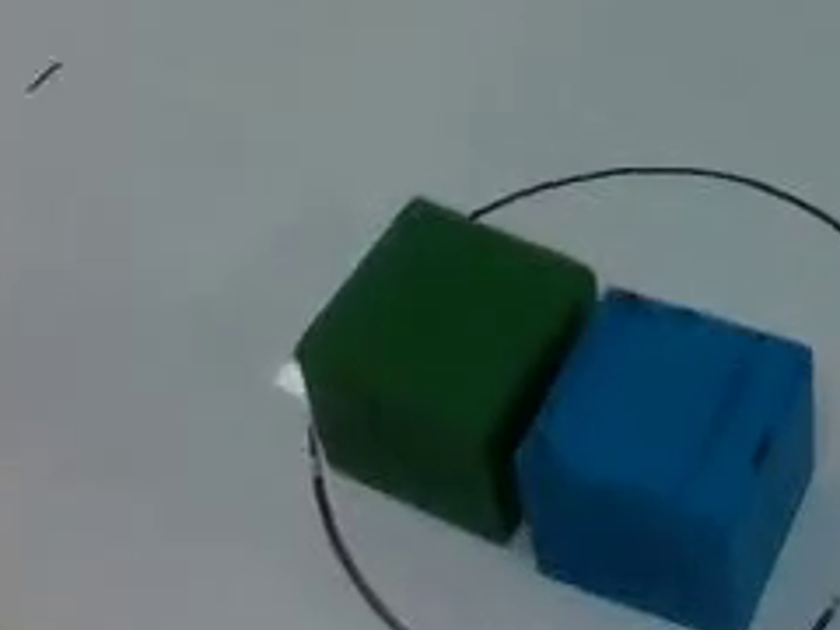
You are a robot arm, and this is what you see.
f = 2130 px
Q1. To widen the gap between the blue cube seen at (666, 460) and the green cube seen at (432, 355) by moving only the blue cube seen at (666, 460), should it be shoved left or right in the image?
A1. right

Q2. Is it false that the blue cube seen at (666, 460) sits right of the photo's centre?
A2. no

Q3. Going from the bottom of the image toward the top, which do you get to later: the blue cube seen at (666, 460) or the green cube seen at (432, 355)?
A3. the green cube

